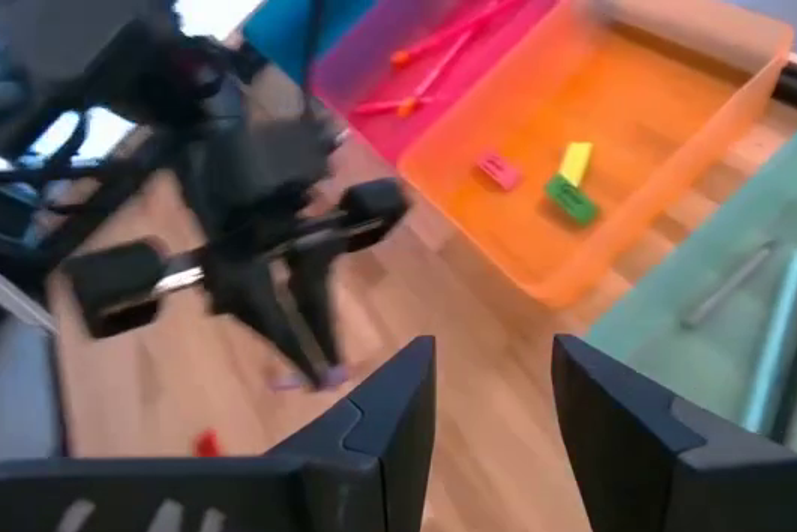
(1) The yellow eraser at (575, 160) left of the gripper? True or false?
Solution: False.
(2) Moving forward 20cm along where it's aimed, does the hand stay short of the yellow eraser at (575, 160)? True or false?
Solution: True.
